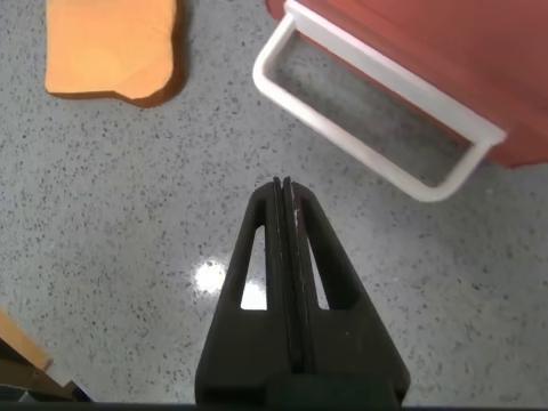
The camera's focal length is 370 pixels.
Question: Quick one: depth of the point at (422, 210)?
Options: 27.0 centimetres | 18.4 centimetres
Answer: 27.0 centimetres

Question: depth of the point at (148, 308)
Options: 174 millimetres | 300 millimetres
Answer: 300 millimetres

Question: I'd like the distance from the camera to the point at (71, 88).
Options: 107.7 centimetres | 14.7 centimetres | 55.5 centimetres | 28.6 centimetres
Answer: 28.6 centimetres

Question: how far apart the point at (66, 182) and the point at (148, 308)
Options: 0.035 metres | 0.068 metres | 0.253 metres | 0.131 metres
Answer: 0.131 metres

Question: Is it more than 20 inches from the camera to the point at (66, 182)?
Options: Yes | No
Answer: No

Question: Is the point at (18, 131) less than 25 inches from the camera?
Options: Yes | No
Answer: Yes

